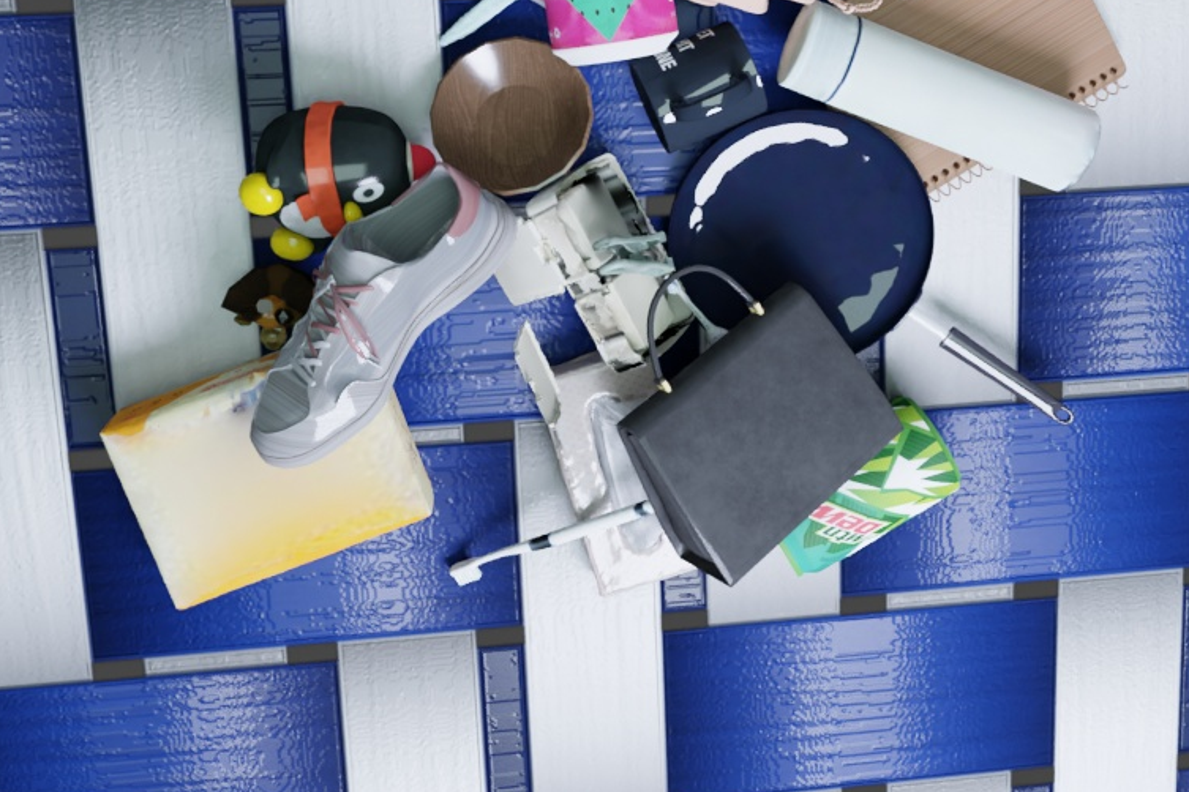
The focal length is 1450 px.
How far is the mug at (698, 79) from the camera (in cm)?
102.3
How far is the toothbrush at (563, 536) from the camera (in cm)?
107.9
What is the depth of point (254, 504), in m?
1.003
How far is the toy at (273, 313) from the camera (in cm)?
101.6
